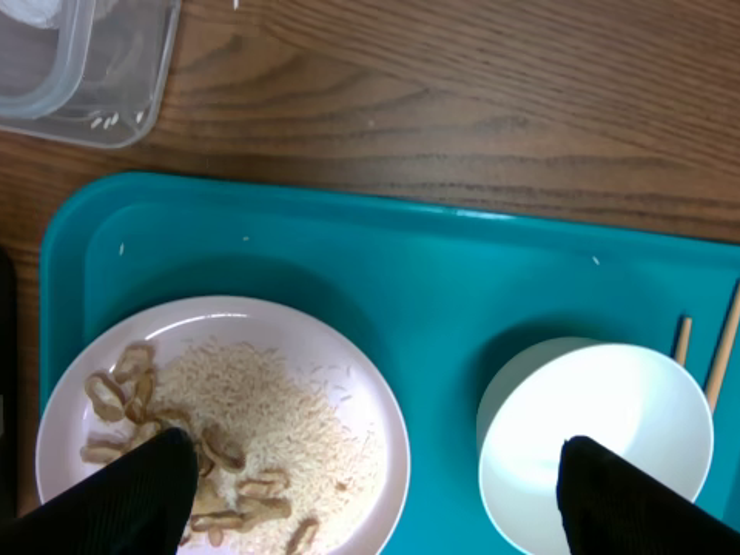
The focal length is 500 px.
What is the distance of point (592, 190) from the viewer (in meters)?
0.264

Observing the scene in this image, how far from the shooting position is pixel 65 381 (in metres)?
0.240

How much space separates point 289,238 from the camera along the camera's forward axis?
0.840 ft

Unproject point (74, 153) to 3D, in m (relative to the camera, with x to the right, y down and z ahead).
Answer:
(-0.143, -0.060, 0.243)

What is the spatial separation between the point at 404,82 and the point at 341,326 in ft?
0.421

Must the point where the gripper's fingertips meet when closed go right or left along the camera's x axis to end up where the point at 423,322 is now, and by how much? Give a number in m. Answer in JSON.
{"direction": "right", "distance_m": 0.028}

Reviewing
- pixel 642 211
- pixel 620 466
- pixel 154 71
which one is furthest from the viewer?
pixel 642 211

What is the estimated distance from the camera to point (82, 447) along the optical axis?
259 millimetres

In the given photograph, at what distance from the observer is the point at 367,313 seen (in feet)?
0.877

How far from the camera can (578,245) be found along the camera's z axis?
10.40 inches

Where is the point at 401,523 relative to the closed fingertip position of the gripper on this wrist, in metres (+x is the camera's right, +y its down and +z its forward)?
(0.018, 0.111, 0.199)

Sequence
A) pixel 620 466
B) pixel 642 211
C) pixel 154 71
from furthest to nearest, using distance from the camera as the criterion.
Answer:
pixel 642 211, pixel 154 71, pixel 620 466

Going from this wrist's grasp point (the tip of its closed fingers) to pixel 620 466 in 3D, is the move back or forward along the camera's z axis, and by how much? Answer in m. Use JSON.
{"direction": "back", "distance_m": 0.018}

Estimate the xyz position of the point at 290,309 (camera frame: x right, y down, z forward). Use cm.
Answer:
(-3.8, 1.5, 24.5)

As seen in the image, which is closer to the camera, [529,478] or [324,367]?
[324,367]

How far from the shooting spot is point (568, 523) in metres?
0.091

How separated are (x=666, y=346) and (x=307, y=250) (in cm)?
21.1

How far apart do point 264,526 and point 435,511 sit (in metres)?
0.099

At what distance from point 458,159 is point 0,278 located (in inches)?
9.04

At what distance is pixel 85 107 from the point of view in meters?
0.232

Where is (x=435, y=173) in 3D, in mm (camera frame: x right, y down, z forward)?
(34, -53, 257)

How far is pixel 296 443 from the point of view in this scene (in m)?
0.264

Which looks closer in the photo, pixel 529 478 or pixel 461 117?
pixel 461 117

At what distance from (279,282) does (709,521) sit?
22.0 cm

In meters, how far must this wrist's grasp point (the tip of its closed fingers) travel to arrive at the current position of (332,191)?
0.168
